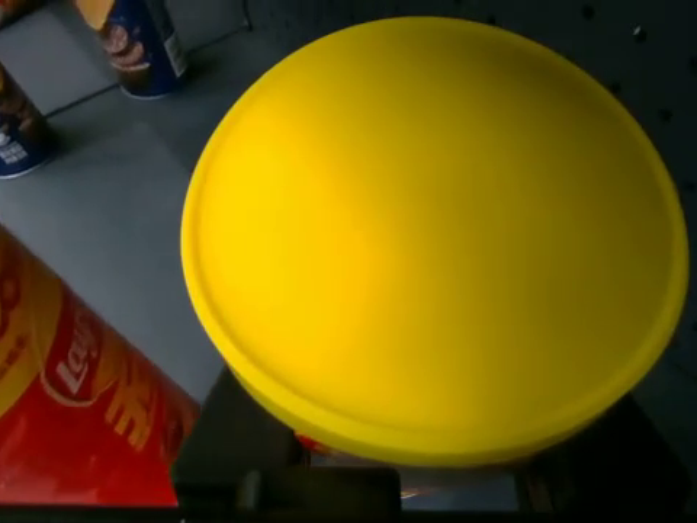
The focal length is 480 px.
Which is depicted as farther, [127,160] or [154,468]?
[127,160]

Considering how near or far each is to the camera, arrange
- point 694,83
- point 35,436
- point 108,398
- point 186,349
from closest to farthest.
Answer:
point 35,436 → point 108,398 → point 694,83 → point 186,349

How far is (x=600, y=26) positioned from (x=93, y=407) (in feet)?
0.818

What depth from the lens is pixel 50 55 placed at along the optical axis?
481 mm

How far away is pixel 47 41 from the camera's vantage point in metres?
0.495

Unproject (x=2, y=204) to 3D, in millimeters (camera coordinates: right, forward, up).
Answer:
(-264, 368, 44)

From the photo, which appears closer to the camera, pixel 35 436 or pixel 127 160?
pixel 35 436

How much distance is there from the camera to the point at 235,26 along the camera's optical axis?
0.492 meters

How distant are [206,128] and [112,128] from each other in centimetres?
8.2

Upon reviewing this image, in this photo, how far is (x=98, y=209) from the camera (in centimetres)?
36.3

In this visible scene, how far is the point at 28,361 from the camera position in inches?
4.20

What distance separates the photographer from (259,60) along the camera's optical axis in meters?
0.464

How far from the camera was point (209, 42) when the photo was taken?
1.567 ft

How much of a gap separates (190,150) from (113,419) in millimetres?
297

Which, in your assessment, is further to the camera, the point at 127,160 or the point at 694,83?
the point at 127,160

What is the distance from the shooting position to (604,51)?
8.50 inches

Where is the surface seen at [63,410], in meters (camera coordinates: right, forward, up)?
(-0.072, 0.121, -0.038)

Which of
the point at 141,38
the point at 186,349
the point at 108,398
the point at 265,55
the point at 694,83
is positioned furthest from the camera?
the point at 265,55

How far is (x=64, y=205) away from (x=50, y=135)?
72 mm

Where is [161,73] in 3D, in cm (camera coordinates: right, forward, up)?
(-15.8, 40.5, 15.9)

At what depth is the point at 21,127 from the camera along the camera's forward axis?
1.197 feet

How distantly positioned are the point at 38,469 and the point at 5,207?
0.319m

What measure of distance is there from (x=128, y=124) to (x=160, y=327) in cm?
21.0
